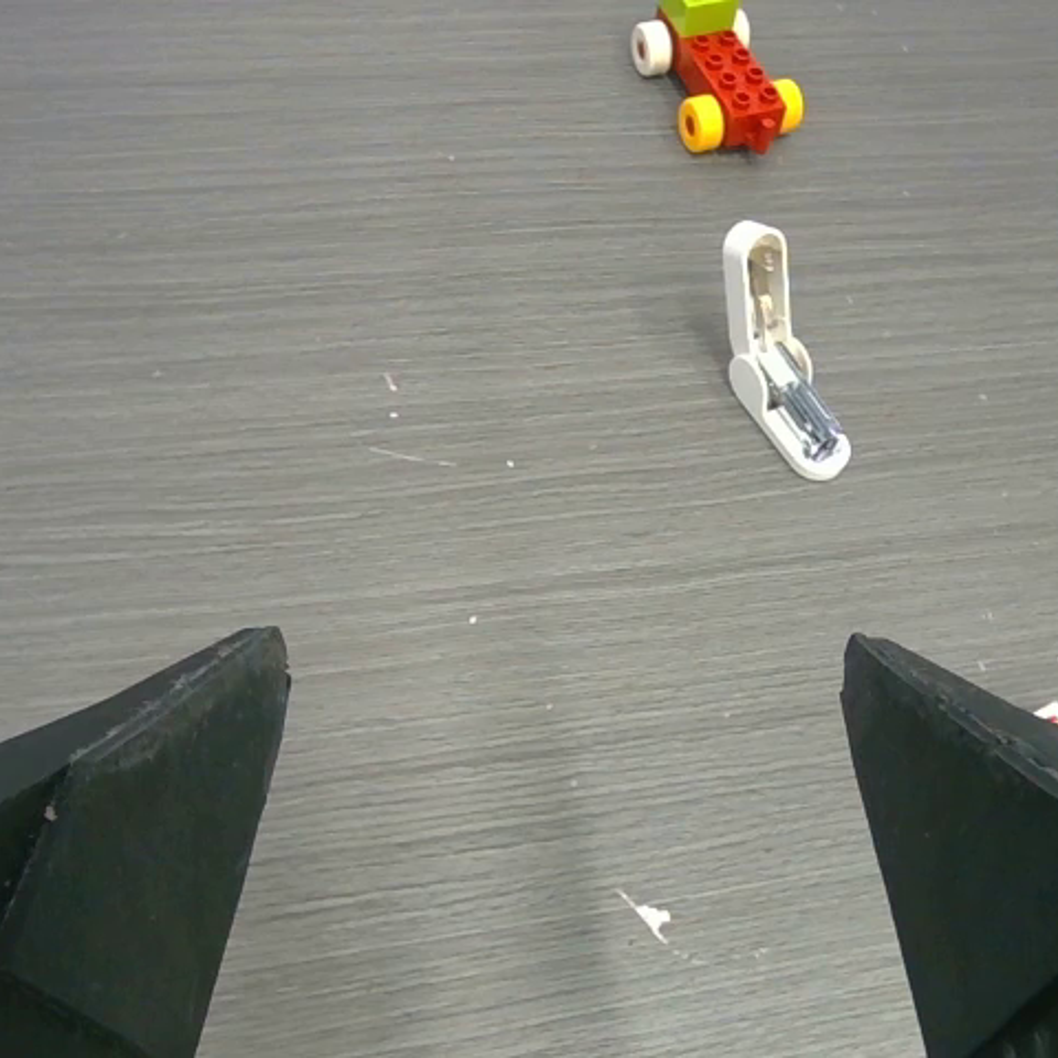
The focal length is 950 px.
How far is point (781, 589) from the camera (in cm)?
38.9
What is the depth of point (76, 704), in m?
0.344
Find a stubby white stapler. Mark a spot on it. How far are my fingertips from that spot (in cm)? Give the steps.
Where the fingertips would meet: pixel (559, 648), depth ≈ 14.9 cm
Stubby white stapler: pixel (770, 369), depth ≈ 41.5 cm
Ahead = object depth - fingertip depth = 41.5 - 14.9 = 26.6 cm
Right of the fingertips ≈ 8.6 cm
Down from the fingertips ≈ -8.8 cm
Straight-line distance = sqrt(ahead^2 + right^2 + down^2) = sqrt(26.6^2 + 8.6^2 + (-8.8)^2) = 29.3 cm
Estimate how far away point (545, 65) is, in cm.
52.4
